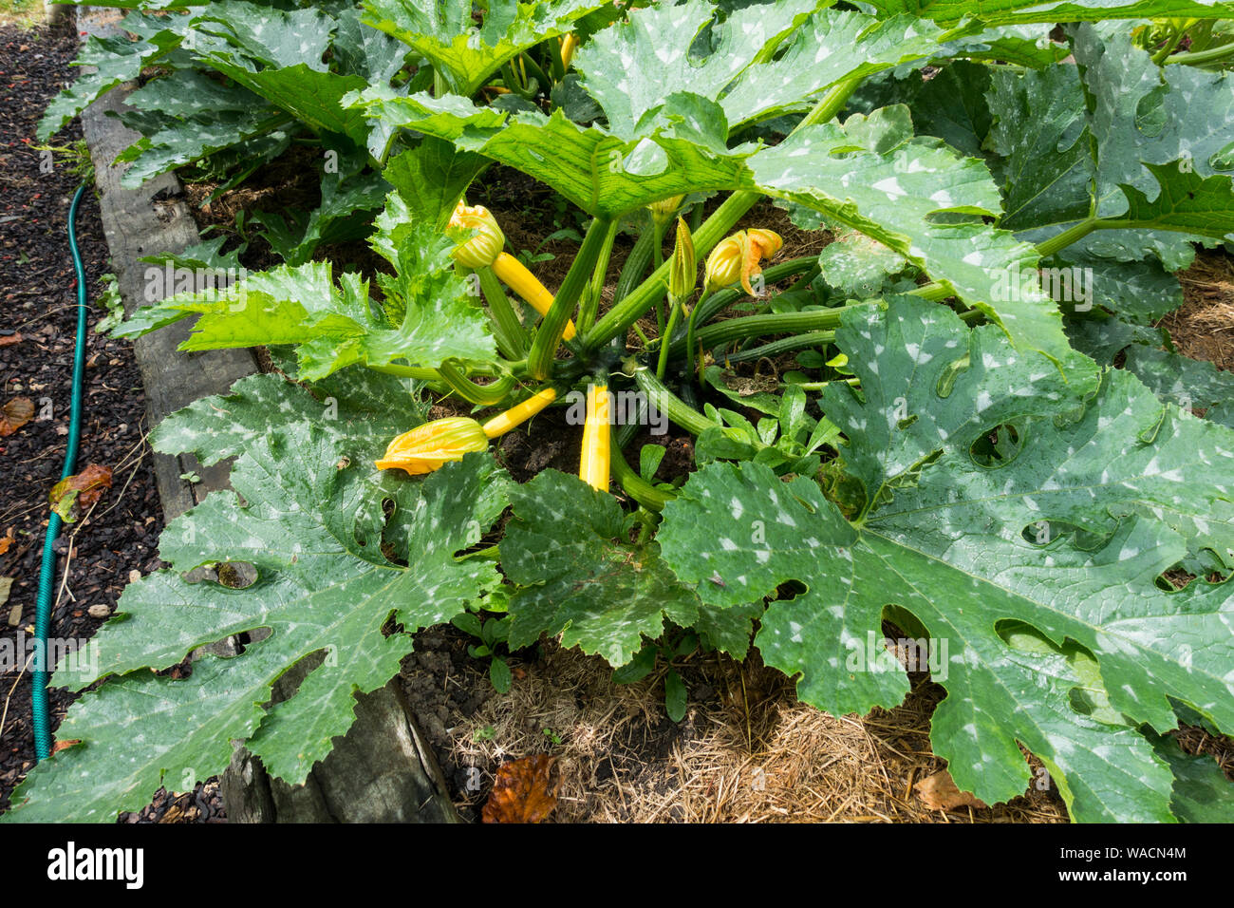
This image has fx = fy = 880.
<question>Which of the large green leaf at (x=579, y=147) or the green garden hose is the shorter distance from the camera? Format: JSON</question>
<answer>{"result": "large green leaf"}</answer>
